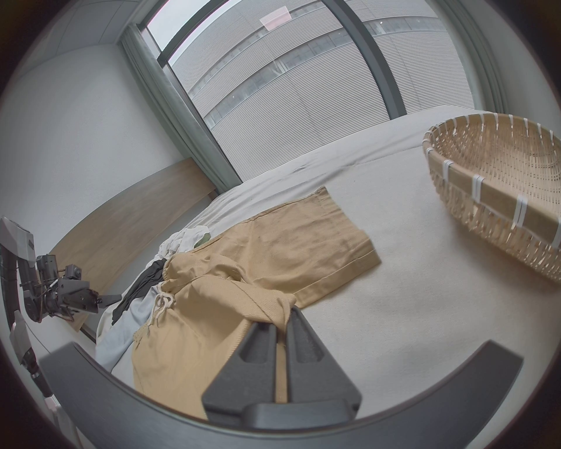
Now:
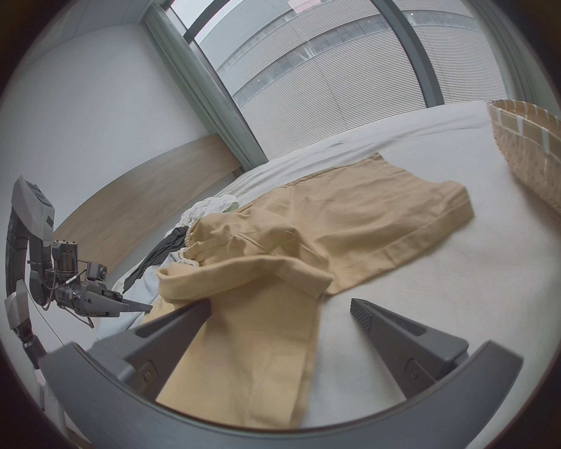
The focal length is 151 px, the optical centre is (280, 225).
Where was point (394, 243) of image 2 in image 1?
[302, 289]
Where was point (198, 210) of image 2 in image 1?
[174, 243]
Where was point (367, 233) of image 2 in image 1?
[285, 280]
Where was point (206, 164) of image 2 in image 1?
[181, 189]
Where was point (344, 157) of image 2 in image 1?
[298, 189]
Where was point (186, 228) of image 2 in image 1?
[163, 261]
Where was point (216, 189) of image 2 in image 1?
[193, 214]
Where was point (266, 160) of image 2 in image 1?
[240, 182]
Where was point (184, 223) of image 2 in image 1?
[162, 255]
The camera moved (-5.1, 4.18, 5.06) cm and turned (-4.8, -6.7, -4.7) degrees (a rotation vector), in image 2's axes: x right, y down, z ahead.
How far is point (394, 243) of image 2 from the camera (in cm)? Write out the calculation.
Match in image 1: (302, 289)
Lens distortion: too large to triangulate
Depth ~ 9.8 cm
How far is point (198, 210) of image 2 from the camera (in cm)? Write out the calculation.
Match in image 1: (174, 243)
Lens distortion: too large to triangulate
Depth ~ 48.5 cm
